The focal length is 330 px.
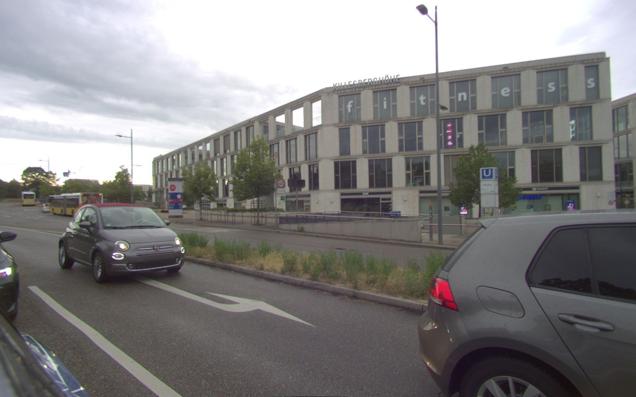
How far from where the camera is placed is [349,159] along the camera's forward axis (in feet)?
130

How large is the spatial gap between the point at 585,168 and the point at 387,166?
19425 millimetres

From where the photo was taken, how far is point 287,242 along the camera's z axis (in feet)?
52.3

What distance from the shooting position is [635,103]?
4481 centimetres

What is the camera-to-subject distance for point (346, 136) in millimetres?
43557

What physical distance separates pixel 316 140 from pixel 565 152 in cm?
2681

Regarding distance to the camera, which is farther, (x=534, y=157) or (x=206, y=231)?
(x=534, y=157)

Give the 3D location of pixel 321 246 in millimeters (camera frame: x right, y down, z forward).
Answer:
(354, 2020, 13857)

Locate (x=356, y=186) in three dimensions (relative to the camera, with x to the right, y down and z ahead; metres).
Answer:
(5.22, -1.30, 39.65)

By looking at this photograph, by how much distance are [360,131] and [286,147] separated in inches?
482

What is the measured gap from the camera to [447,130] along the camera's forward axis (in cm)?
3680

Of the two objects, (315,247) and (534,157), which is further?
(534,157)

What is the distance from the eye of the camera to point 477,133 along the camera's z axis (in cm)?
3569

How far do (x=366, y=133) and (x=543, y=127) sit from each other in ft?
59.7

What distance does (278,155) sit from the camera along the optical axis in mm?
48788

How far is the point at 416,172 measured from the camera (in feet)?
143

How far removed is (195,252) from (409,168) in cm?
3665

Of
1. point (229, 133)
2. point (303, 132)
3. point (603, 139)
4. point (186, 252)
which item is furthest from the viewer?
point (229, 133)

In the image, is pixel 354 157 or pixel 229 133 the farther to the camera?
pixel 229 133

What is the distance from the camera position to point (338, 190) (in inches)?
1595

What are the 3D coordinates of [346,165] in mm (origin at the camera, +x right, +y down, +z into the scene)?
(4164, -3853, 41192)

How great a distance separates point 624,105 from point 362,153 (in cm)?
3936

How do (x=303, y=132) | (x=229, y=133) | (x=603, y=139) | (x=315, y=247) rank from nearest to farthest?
(x=315, y=247)
(x=603, y=139)
(x=303, y=132)
(x=229, y=133)
